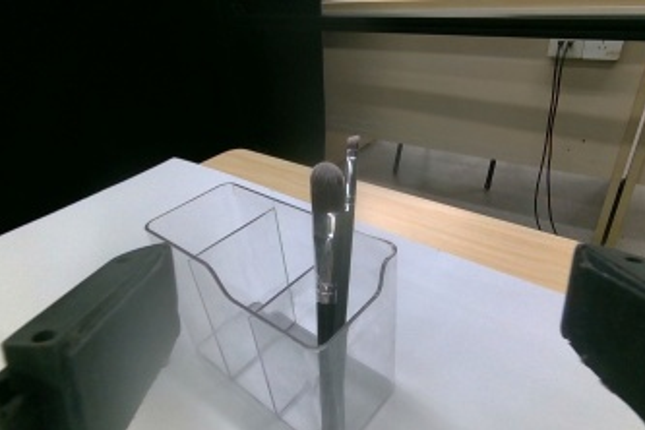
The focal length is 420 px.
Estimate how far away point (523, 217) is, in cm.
159.3
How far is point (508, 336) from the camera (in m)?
0.268
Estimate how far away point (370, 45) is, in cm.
147.7
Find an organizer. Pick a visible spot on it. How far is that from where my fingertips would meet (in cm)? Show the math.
Where the fingertips would meet: at (365, 256), depth ~ 11.2 cm
Organizer: at (237, 235), depth ~ 22.7 cm
Ahead = object depth - fingertip depth = 22.7 - 11.2 = 11.5 cm
Right of the fingertips ~ -6.0 cm
Down from the fingertips ~ -0.4 cm
Straight-line distance = sqrt(ahead**2 + right**2 + down**2) = sqrt(11.5**2 + (-6.0)**2 + (-0.4)**2) = 13.0 cm
